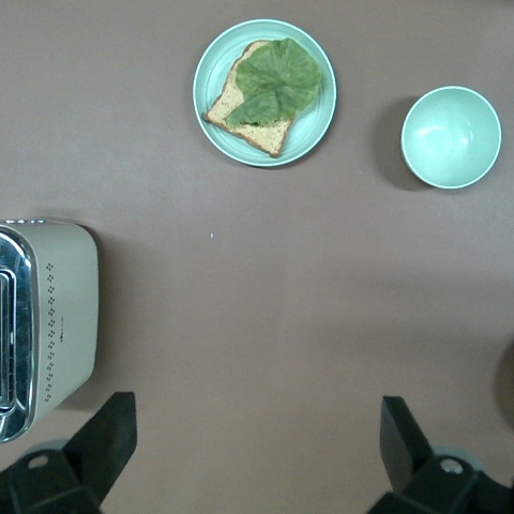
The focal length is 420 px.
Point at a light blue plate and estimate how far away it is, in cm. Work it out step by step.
Pixel: (311, 125)
Edges: (232, 158), (297, 28)
Size in the image = √((297 - 232)² + (158 - 28)²) = 145 px
True size ≈ 20.1 cm
Depth = focal length · true size / size in the image = 420 · 20.1 / 145 = 58.2 cm
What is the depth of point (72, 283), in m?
0.53
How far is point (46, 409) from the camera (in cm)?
49.6
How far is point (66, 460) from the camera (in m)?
0.11
